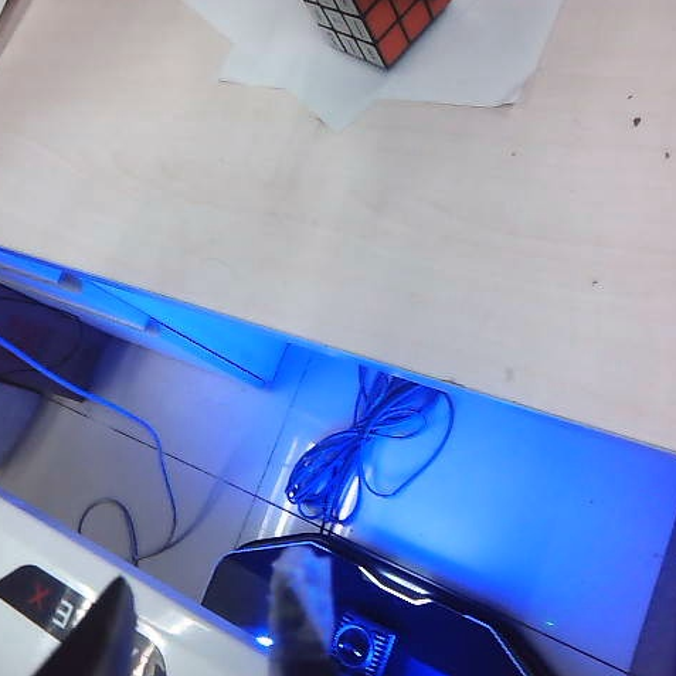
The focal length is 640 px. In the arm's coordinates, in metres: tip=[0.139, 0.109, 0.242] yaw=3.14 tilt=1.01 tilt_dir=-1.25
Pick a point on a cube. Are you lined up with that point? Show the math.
Cube: pixel (373, 29)
Going straight down, the gripper lands at: (570, 604)
Error right in the image: about -0.016 m
Error up in the image: about 0.293 m
Image right, in the arm's axes = (cos(yaw), sin(yaw)) = (cos(3.14), sin(3.14)) = (-1.000, 0.002)
Image up, in the arm's axes = (-sin(yaw), cos(yaw)) = (-0.002, -1.000)
Move = error right * image right + error up * image up = -0.016 * (-1.000, 0.002) + 0.293 * (-0.002, -1.000) = (0.015, -0.293) m
New position = tip + move = (0.139, 0.109) + (0.015, -0.293) = (0.154, -0.184) m
Length of the move = sqrt(0.015^2 + (-0.293)^2) = 0.293 m
Lined up (within 0.02 m)? 0.293 >= 0.02, so no
